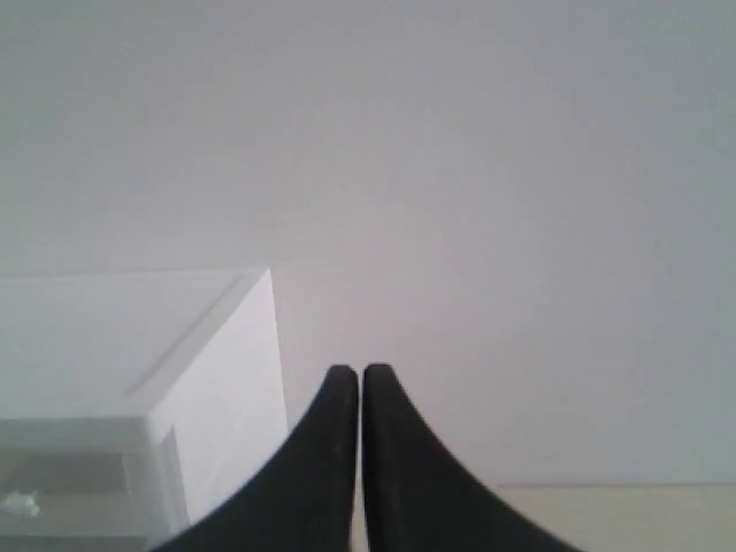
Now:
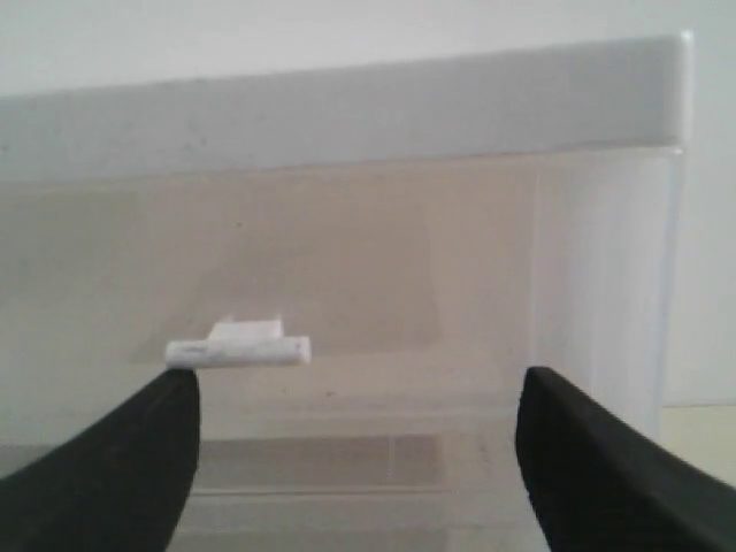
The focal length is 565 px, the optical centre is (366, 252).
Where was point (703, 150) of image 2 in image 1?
[409, 334]
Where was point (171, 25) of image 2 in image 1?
[71, 251]
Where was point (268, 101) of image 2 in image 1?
[16, 439]
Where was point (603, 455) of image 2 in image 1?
on the gripper
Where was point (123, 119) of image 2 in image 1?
out of view
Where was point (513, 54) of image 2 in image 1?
[97, 430]
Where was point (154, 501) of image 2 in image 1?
on the gripper
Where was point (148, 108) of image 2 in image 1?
out of view
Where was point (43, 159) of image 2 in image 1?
out of view
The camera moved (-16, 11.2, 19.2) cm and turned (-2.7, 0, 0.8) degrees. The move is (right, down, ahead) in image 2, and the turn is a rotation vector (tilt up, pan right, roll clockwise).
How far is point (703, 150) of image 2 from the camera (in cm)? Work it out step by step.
Match in image 1: (409, 334)
Lens distortion: small
Without the rotation = (409, 334) rotated by (2.7, 0, -0.8) degrees = (410, 306)
Shift in x = 410 - 703 = -293 px
Pixels from centre = 410 - 366 = 44 px
Depth = (focal length × move right - pixels from centre × move ahead) / shift = (565 × (-16) - 44 × 19.2) / (-293) = (-9040 - 844.8) / (-293) = -9884.8 / (-293) = 33.7 cm
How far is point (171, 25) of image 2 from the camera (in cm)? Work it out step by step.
Match in image 1: (71, 251)
Lens distortion: small
Without the rotation = (71, 251) rotated by (2.7, 0, -0.8) degrees = (71, 228)
Shift in y = 228 - 25 = 203 px
Pixels from centre = 228 - 252 = -24 px
Depth = (focal length × move down - pixels from centre × move ahead) / shift = (565 × 11.2 - (-24) × 19.2) / 203 = (6328 - (-460.8)) / 203 = 6788.8 / 203 = 33.4 cm
